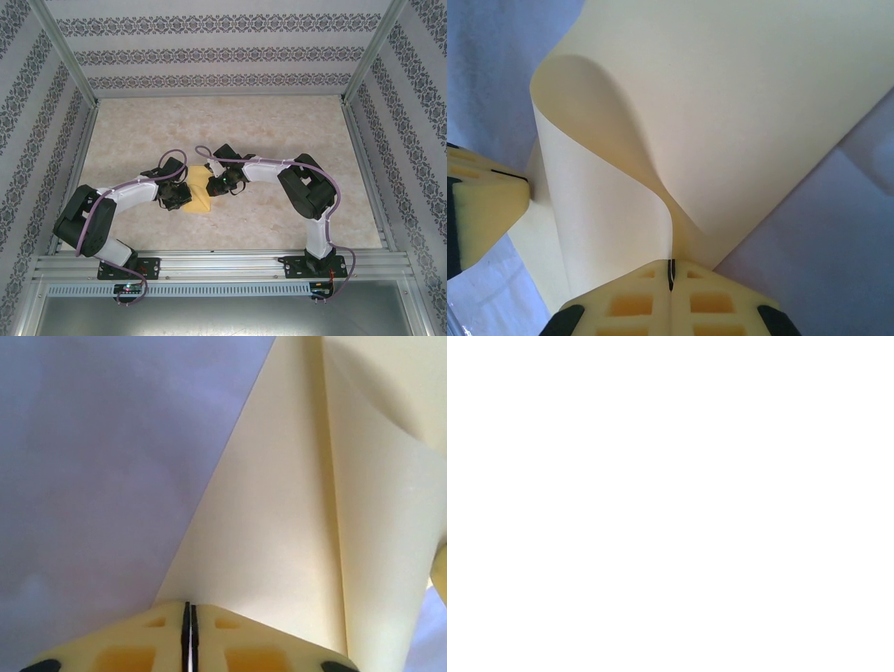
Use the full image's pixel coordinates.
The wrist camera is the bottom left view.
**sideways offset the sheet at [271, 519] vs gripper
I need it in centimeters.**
1.9 cm to the right or so.

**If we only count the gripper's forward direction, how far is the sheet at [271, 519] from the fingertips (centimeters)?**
1.0 cm ahead.

